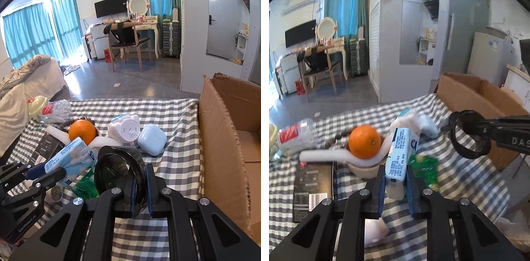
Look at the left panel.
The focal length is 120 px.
Input: Of the white plug adapter at <124, 130> and the black tape roll at <119, 170>, which sits deeper in the scene? Reply in plain English.
Output: In this photo, of the white plug adapter at <124, 130> and the black tape roll at <119, 170>, the more distant one is the white plug adapter.
Input: What's the pale blue case at <152, 139>'s width in cm? Reply in plain English.
Output: The real width of the pale blue case at <152, 139> is roughly 4.9 centimetres.
Input: How far are the white plug adapter at <124, 130> and the pale blue case at <152, 139> from each other in cm? Reply in plain English.
Output: Going straight from the white plug adapter at <124, 130> to the pale blue case at <152, 139> covers 4.9 centimetres.
